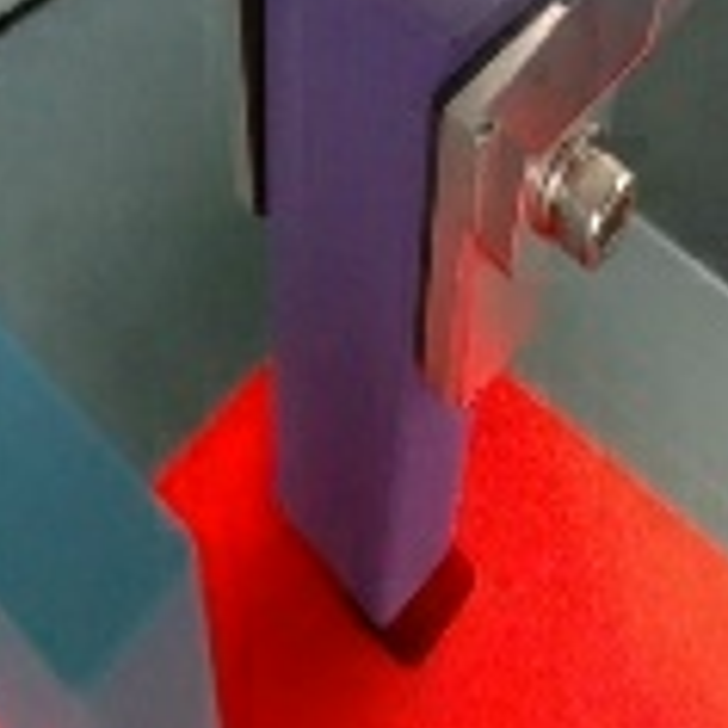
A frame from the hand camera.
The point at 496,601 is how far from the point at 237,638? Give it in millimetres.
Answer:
My estimate is 53 millimetres.
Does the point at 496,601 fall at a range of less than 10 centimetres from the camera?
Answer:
No
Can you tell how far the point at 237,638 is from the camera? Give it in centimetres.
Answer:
I'd say 19.1 centimetres.
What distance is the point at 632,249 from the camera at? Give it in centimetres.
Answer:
Roughly 31.9 centimetres.
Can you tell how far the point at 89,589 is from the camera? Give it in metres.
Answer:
It's roughly 0.085 metres from the lens.
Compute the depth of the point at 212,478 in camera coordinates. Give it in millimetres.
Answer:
Looks like 210 millimetres.
